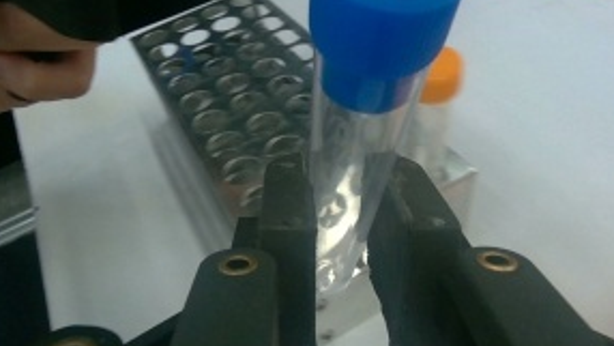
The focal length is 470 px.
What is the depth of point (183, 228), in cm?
30.4
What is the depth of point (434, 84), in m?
0.16
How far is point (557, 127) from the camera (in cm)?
30.8
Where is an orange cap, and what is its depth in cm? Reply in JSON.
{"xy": [447, 67], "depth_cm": 16.3}
